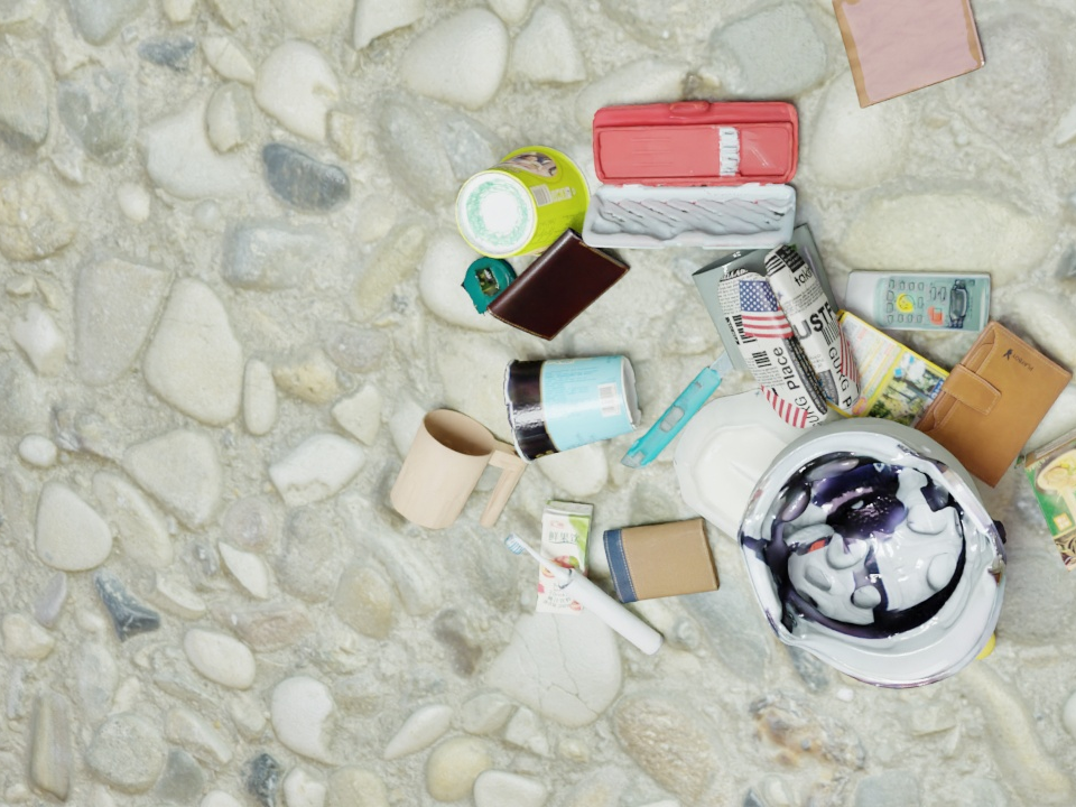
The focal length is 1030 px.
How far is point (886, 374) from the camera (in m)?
0.973
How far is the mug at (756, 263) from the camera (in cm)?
99.3
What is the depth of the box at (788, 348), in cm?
94.0
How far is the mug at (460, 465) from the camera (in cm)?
112.5
